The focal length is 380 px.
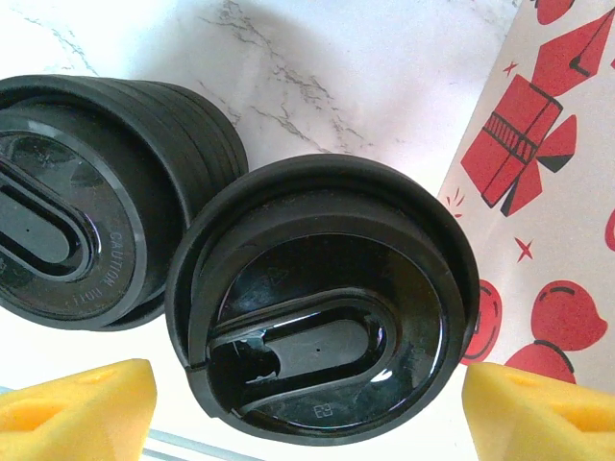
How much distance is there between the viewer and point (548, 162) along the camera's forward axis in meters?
0.133

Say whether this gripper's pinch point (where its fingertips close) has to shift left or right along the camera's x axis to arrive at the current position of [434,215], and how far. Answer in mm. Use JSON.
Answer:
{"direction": "right", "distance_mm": 32}

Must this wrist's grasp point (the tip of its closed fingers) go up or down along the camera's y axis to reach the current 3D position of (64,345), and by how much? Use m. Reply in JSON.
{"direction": "down", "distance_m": 0.034}

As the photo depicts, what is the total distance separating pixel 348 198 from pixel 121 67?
0.156 metres

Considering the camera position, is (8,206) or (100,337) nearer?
(8,206)

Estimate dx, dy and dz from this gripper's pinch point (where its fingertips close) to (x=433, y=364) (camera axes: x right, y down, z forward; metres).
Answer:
(0.033, -0.002, 0.006)

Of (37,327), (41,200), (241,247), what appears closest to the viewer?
(241,247)

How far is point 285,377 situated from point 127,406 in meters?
0.037

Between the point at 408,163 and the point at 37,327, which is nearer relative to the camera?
the point at 408,163

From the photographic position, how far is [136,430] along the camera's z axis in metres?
0.085

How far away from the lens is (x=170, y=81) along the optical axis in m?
0.187

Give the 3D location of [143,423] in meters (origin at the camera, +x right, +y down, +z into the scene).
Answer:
(-0.039, 0.045, 0.089)

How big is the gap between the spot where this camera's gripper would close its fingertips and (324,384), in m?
0.007

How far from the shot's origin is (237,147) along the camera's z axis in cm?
18.5

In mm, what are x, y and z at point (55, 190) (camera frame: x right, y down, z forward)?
(-72, -12, 107)

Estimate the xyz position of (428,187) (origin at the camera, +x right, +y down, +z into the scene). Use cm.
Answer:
(6.7, -2.5, 20.8)

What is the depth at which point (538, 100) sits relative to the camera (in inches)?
5.83

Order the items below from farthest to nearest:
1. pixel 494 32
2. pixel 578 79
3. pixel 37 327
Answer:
pixel 37 327 → pixel 494 32 → pixel 578 79

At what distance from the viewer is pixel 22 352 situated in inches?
9.28

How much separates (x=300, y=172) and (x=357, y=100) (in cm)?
11.6

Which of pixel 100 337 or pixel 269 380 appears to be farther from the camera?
pixel 100 337

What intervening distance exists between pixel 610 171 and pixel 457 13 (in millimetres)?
116

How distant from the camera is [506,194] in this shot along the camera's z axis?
5.99 inches

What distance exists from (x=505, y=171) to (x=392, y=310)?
0.100 m

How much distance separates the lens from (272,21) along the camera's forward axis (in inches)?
7.05

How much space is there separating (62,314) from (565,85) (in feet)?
0.631

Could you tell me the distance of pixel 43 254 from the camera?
11.4 centimetres
